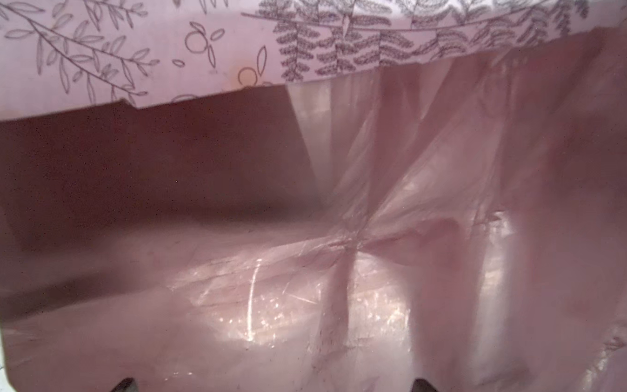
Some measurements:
Operator: For point (x=147, y=44) and point (x=209, y=368), whose distance to the camera is larger?
Robot: point (x=209, y=368)
Operator: Can you measure point (x=209, y=368) to point (x=210, y=16), in millimeters? Number only.
Robot: 136
Operator: Between point (x=2, y=118) and point (x=450, y=238), which is further from where the shot was taken?
Robot: point (x=450, y=238)
Operator: Compute the depth of point (x=210, y=16) in camera coordinates. (Unit: millimeters) Number only.
Robot: 103
Operator: How far is point (x=314, y=52) away from point (x=2, y=118), in millimeters? Number only.
Robot: 104
Operator: From this vantage point, how far off is point (x=48, y=179), in millimeters? Number only.
Robot: 95
Operator: How far off is point (x=314, y=52) from whoever took this picture, in millimeters? Number only.
Robot: 119
